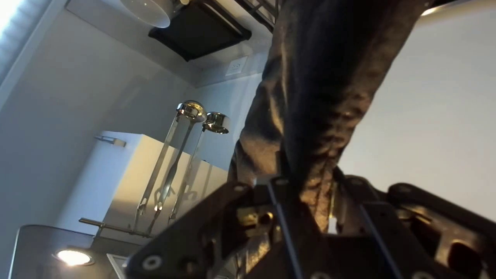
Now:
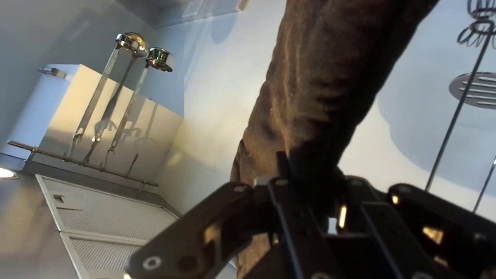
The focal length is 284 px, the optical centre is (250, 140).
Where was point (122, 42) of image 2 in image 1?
[182, 111]
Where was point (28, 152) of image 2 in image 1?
[97, 228]
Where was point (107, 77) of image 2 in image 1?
[169, 145]
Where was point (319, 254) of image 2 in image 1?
on the gripper
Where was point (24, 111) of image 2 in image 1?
[82, 177]
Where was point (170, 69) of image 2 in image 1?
[226, 131]
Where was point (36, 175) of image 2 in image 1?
[107, 254]
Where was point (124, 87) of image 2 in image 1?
[183, 153]
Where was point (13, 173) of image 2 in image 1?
[88, 257]
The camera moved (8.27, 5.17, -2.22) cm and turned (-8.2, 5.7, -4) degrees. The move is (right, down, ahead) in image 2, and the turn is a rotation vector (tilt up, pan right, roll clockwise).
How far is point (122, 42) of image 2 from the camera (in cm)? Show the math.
Same point in image 1: (182, 111)
Lens distortion: small
Corrected for the turn = (182, 111) rotated by (8.2, -5.7, 4) degrees = (153, 61)
Disparity in x = 153 - 122 = 31 px
Pixels from centre = 153 - 250 = -97 px
Depth = (focal length × move right - pixels from centre × move ahead) / disparity = (284 × 8.27 - (-97) × (-2.22)) / 31 = (2348.68 - 215.34) / 31 = 2133.34 / 31 = 68.8 cm
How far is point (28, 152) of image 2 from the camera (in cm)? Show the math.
Same point in image 1: (97, 228)
Lens distortion: small
Corrected for the turn = (97, 228) rotated by (8.2, -5.7, 4) degrees = (59, 177)
Disparity in x = 59 - 28 = 31 px
Pixels from centre = 59 - 250 = -191 px
Depth = (focal length × move right - pixels from centre × move ahead) / disparity = (284 × 8.27 - (-191) × (-2.22)) / 31 = (2348.68 - 424.02) / 31 = 1924.66 / 31 = 62.1 cm
